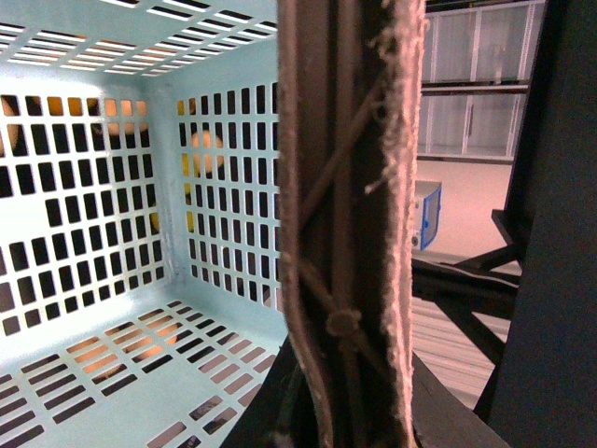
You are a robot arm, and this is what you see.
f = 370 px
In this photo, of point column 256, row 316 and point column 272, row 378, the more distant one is point column 256, row 316.
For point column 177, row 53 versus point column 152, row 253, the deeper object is point column 152, row 253.
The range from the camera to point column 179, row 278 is thirty-eight centimetres.
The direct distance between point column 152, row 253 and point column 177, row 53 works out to eighteen centimetres.
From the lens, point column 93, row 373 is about twenty-eight centimetres away.
